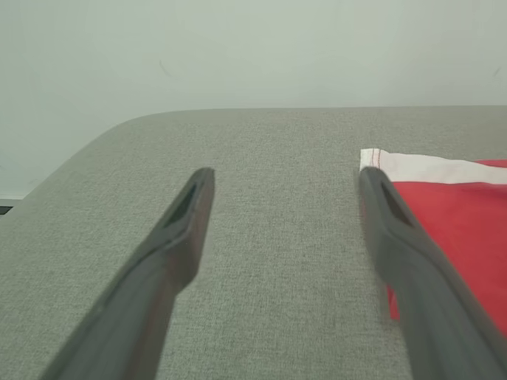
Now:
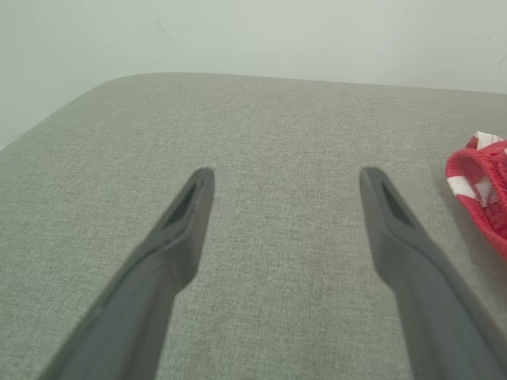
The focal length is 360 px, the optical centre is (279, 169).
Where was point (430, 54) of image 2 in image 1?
[426, 72]
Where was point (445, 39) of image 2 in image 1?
[439, 56]
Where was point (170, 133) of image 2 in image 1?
[180, 174]
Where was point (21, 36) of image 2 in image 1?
[33, 86]
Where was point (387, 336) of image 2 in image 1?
[401, 361]
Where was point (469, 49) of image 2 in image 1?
[463, 63]
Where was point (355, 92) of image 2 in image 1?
[354, 118]
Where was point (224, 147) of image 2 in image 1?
[233, 183]
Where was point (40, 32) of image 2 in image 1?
[51, 82]
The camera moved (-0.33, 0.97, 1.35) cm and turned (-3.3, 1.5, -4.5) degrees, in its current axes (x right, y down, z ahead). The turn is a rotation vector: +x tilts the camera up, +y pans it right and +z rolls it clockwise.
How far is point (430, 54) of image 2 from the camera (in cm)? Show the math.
Same point in image 1: (426, 72)
Lens distortion: small
Corrected for the turn = (426, 72) rotated by (3.3, -1.5, 4.5) degrees = (425, 62)
Disparity in y = 62 − 54 = 8 px, too small to triangulate
Depth ≈ 60.0 cm
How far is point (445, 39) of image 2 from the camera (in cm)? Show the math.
Same point in image 1: (439, 56)
Lens distortion: small
Corrected for the turn = (439, 56) rotated by (3.3, -1.5, 4.5) degrees = (440, 47)
Disparity in y = 47 − 39 = 8 px, too small to triangulate
Depth ≈ 58.5 cm
